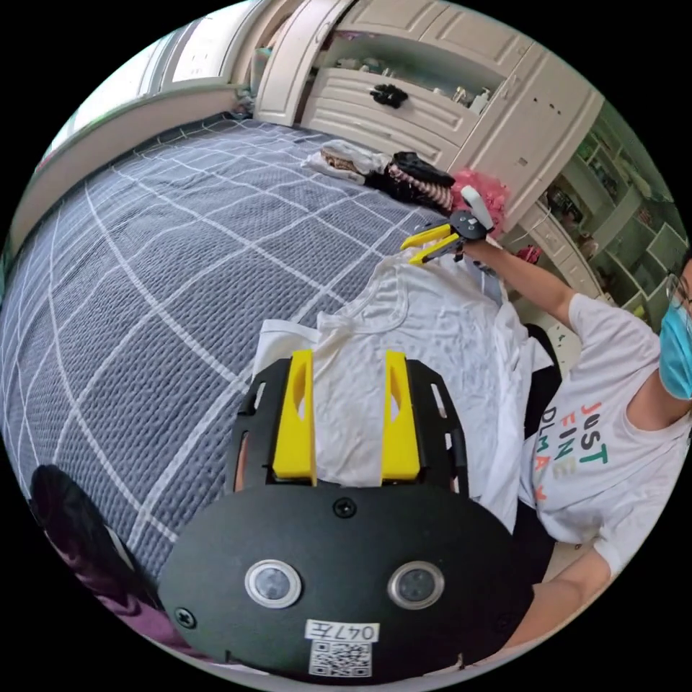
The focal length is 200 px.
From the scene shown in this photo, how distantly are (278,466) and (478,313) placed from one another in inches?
21.99

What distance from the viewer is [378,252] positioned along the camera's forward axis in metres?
0.44

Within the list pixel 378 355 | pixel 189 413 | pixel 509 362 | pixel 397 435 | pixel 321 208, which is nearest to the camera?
pixel 397 435

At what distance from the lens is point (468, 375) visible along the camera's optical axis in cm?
34.3

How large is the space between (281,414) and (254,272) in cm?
30.0

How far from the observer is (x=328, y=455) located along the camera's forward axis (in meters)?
0.22

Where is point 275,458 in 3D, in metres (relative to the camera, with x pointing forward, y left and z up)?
(0.065, 0.026, -0.038)

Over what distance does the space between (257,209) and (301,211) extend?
110 mm

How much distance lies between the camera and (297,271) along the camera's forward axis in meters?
0.34

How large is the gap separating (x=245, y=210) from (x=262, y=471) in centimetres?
53.5

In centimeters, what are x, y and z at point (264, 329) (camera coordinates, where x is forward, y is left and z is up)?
(26.0, 11.3, 3.1)

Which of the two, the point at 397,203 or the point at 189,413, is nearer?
the point at 189,413

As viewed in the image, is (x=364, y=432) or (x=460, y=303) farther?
(x=460, y=303)

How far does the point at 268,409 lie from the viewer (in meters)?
0.08

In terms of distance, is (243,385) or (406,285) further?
(406,285)

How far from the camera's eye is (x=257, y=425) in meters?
0.07

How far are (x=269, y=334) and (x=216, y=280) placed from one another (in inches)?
5.45

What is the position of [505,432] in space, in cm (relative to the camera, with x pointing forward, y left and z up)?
(29.2, -29.1, -14.9)

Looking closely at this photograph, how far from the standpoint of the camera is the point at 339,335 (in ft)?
0.96

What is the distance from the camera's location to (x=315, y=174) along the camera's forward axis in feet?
1.87

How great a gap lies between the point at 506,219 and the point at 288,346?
1.41 metres

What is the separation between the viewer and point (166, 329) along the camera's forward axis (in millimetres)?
208

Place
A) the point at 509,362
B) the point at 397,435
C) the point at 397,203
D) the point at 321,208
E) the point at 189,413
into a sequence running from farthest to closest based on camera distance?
the point at 397,203
the point at 321,208
the point at 509,362
the point at 189,413
the point at 397,435
